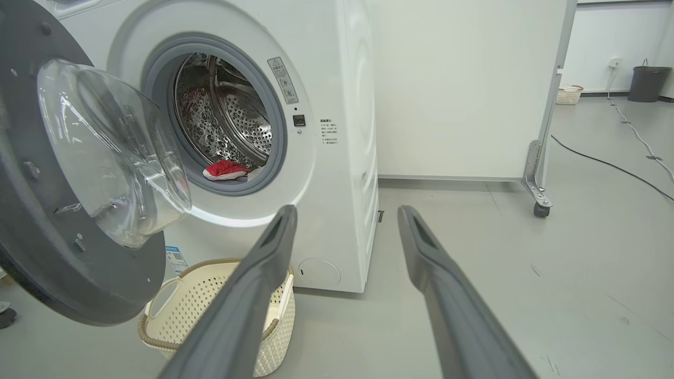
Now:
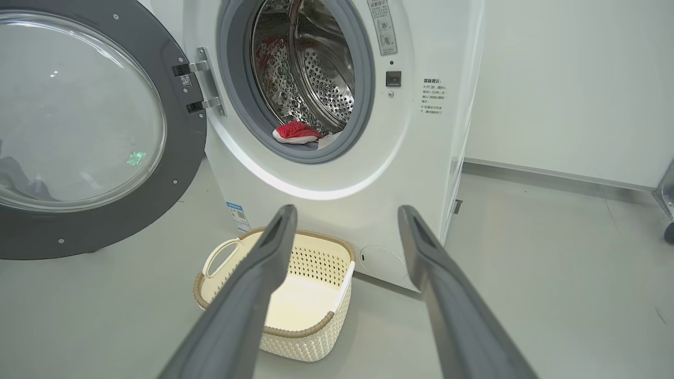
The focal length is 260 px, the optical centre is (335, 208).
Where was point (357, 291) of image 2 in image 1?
[300, 304]
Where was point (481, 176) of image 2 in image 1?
[396, 188]
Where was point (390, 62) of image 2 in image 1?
[295, 108]
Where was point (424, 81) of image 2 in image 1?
[320, 121]
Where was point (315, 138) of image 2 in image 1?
[244, 172]
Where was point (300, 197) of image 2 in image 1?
[235, 227]
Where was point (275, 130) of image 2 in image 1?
[204, 170]
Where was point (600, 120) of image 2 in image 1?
[472, 133]
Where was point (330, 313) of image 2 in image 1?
[276, 322]
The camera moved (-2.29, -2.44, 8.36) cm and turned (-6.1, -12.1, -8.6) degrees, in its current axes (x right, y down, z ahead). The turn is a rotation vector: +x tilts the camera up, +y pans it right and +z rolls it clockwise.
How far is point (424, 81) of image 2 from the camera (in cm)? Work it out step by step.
Match in image 1: (320, 121)
Lens distortion: small
Corrected for the turn = (320, 121) rotated by (6.1, 12.1, 8.6) degrees = (392, 90)
Parallax in x = 392 − 424 = -32 px
Pixels from centre = 392 − 335 = 57 px
Depth = (focal length × move right − pixels from centre × move ahead) / parallax = (260 × (-2.29) − 57 × 8.36) / (-32) = (-595.4 − 476.52) / (-32) = -1071.92 / (-32) = 33.5 cm
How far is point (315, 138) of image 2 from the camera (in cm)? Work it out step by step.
Match in image 1: (244, 172)
Lens distortion: small
Corrected for the turn = (244, 172) rotated by (6.1, 12.1, 8.6) degrees = (309, 137)
Parallax in x = 309 − 315 = -6 px, too small to triangulate
Depth by eye ≈ 56.9 cm
